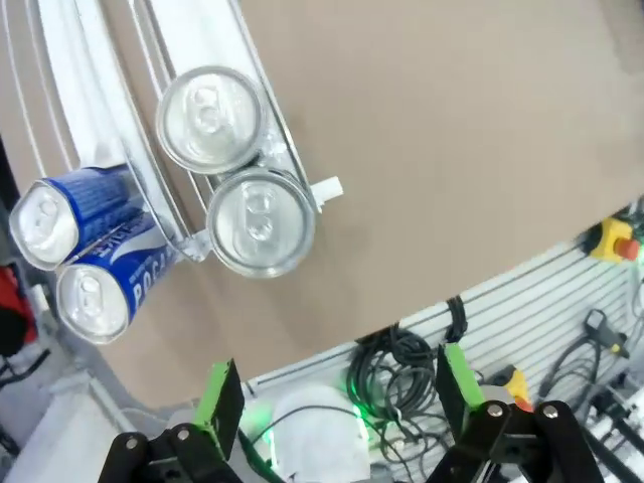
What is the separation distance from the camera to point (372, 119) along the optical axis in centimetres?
31.2

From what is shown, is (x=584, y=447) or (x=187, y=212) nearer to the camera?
(x=584, y=447)

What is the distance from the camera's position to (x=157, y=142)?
0.287 metres

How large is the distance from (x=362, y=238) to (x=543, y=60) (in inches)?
11.52

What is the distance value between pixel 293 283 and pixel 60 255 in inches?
8.52

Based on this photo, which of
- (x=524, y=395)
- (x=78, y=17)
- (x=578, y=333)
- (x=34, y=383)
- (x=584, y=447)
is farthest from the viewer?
(x=34, y=383)

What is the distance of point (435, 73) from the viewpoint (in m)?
0.307

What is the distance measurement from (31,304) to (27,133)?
3.826ft

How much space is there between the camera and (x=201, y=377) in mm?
364

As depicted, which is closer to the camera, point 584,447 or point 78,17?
point 584,447

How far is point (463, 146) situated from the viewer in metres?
0.332

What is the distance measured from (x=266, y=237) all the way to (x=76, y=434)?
153.9cm

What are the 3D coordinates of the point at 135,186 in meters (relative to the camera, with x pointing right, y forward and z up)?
(-0.158, 0.265, 0.060)

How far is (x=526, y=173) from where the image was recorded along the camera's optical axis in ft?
1.154

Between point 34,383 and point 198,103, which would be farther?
point 34,383

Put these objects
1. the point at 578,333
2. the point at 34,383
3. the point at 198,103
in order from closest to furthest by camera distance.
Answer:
the point at 198,103, the point at 578,333, the point at 34,383

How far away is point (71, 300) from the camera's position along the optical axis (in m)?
0.180

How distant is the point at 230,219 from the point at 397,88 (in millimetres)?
220

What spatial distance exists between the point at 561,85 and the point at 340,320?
371 mm

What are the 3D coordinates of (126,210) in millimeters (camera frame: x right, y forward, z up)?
(-155, 247, 37)

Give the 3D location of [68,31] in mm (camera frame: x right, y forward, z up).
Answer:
(-247, 231, 217)

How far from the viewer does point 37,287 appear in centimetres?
105.6

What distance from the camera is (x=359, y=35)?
0.939ft
